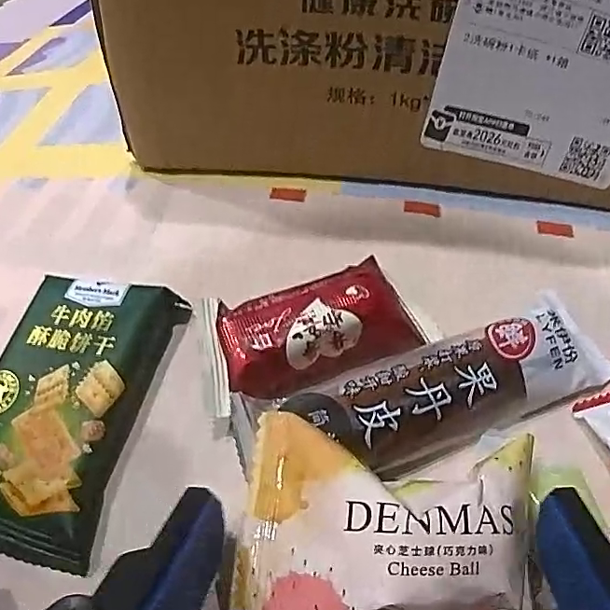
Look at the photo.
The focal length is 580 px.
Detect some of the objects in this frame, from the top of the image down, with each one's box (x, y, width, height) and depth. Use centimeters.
red snack packet: [215, 256, 212, 143], 14.4 cm
small green candy packet: [532, 463, 78, 74], 13.5 cm

